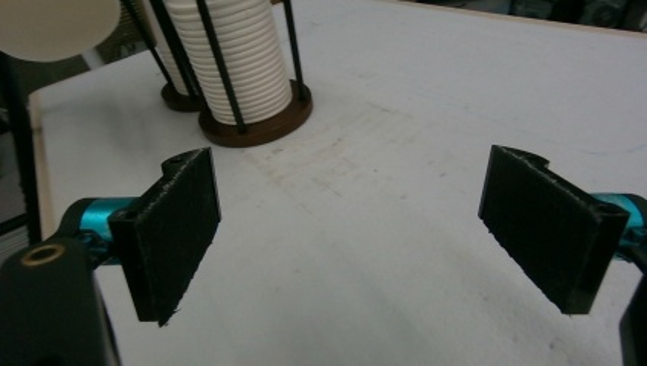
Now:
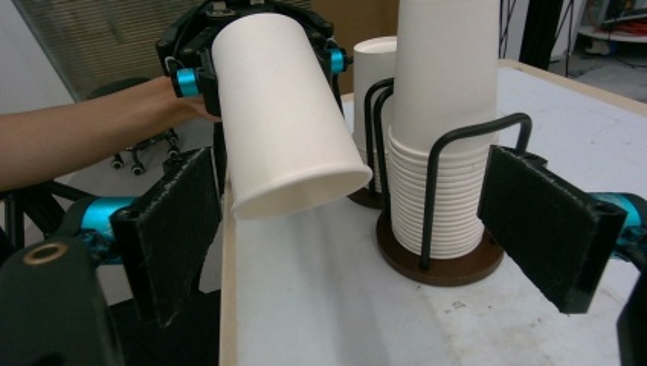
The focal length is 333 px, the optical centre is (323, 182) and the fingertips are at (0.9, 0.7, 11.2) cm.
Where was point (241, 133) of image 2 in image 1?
out of view
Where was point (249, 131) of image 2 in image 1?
out of view
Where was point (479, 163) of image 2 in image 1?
[252, 9]
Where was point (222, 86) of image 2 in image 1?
out of view
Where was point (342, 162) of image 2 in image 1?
out of view
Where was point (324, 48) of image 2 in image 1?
out of view
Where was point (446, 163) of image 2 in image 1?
[217, 11]
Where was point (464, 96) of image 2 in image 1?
out of view
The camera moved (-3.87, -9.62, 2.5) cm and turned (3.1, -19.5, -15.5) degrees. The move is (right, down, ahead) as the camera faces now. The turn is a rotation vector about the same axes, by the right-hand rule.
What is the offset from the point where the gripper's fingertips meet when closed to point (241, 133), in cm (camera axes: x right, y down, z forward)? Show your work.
Same point in image 1: out of view, so can't triangulate
Depth by eye ≈ 14.9 cm
Right of the camera = (x - centre x) × depth / focal length = (241 - 323) × 14.9 / 333 = -3.7 cm
Down from the camera = (y - centre y) × depth / focal length = (133 - 182) × 14.9 / 333 = -2.2 cm
Offset = (right, down, depth) - fingertips = (-3.7, -2.2, 14.9) - (0.9, 0.7, 11.2) = (-4.6, -2.9, 3.7) cm
Between the fingers? no
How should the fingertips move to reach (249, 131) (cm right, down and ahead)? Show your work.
Same point in image 1: out of view, so can't triangulate
Depth by eye ≈ 14.7 cm
Right of the camera = (x - centre x) × depth / focal length = (249 - 323) × 14.7 / 333 = -3.3 cm
Down from the camera = (y - centre y) × depth / focal length = (131 - 182) × 14.7 / 333 = -2.3 cm
Offset = (right, down, depth) - fingertips = (-3.3, -2.3, 14.7) - (0.9, 0.7, 11.2) = (-4.2, -3.0, 3.5) cm
Between the fingers? no
